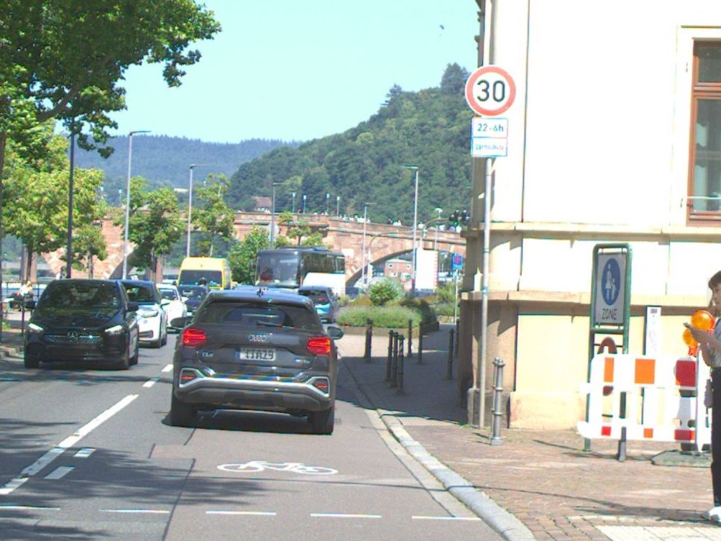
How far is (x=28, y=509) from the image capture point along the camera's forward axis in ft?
53.1

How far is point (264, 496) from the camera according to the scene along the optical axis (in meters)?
18.1

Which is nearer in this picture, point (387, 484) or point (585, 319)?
point (387, 484)

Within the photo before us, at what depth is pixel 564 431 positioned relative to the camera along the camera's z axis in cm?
2833

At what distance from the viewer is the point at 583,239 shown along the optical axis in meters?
28.4

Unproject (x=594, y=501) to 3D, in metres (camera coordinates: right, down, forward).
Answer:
(1.74, 1.70, 18.32)

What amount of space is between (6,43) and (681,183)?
26.6 meters

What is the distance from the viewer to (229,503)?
56.7 ft

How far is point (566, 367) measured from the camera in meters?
28.4

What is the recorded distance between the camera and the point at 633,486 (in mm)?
20421

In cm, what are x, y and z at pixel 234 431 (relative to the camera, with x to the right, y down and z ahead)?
(-136, 172, 2661)

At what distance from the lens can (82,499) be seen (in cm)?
1714

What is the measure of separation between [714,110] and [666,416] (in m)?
3.51

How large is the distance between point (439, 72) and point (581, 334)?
3412 mm

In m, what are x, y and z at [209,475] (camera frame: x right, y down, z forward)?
(-1.21, 1.64, 19.76)

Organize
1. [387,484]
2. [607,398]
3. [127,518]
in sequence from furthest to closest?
[607,398], [387,484], [127,518]

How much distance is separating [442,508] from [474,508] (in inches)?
10.2

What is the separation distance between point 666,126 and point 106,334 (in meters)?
16.0

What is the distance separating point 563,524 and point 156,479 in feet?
14.2

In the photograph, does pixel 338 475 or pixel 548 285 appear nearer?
pixel 338 475

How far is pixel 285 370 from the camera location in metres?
25.5

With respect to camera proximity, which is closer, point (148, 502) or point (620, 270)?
point (148, 502)

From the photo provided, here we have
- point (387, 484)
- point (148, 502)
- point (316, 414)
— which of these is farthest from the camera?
point (316, 414)
